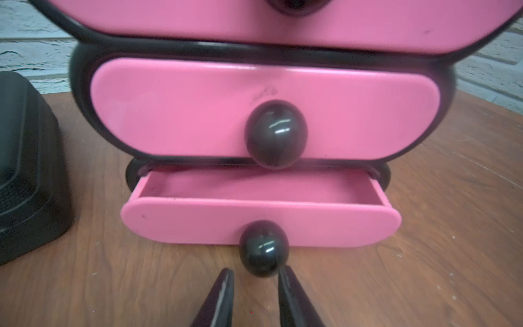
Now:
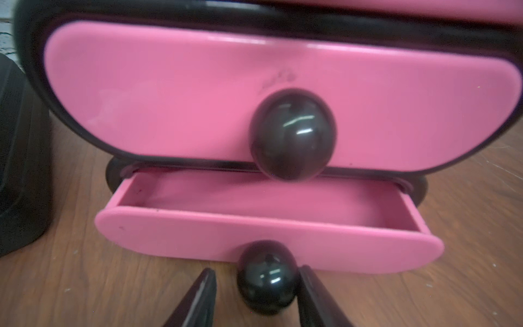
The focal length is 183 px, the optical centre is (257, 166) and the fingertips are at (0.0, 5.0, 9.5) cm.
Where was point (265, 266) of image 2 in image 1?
[262, 239]
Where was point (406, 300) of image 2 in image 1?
[380, 268]
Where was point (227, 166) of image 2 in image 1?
[228, 162]
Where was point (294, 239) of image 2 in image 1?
[284, 218]
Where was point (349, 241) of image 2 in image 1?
[328, 218]
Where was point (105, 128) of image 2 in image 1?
[130, 135]
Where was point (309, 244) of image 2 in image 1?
[297, 221]
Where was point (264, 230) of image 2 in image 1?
[260, 210]
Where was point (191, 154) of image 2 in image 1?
[199, 153]
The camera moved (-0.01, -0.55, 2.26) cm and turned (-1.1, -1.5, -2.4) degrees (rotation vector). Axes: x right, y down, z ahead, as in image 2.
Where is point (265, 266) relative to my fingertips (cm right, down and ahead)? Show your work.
Match in image 1: (262, 239)
Lens distortion: small
With the camera's turn undone = (262, 239) rotated by (1.1, 1.5, 2.4) degrees = (264, 235)
Shift in y = 235 − 266 = -31 px
Pixels from centre = 235 − 166 = 69 px
Depth = (focal length × move down − pixels from centre × move ahead) / shift = (183 × (-0.55) − 69 × 2.26) / (-31) = (-100.65 − 155.94) / (-31) = -256.59 / (-31) = 8.3 cm
Right of the camera ≈ 0.3 cm
Down from the camera ≈ 4.2 cm
Offset = (right, down, depth) − fingertips = (0.3, 4.2, 8.3) − (0.0, 5.0, 9.5) = (0.3, -0.8, -1.2) cm
If I closed now, would that point be between the fingertips? maybe
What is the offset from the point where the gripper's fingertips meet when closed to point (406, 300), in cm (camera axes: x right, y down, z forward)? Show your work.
Match in image 1: (380, 268)
Lens distortion: small
With the camera's turn undone = (380, 268) rotated by (1.1, 1.5, 2.4) degrees = (381, 270)
Shift in y = 270 − 300 = -30 px
Pixels from centre = 270 − 166 = 104 px
Depth = (focal length × move down − pixels from centre × move ahead) / shift = (183 × (-0.55) − 104 × 2.26) / (-30) = (-100.65 − 235.04) / (-30) = -335.69 / (-30) = 11.2 cm
Right of the camera ≈ 9.1 cm
Down from the camera ≈ 7.6 cm
Offset = (right, down, depth) − fingertips = (9.1, 7.6, 11.2) − (0.0, 5.0, 9.5) = (9.1, 2.6, 1.7) cm
If I closed now, would that point be between the fingertips? no
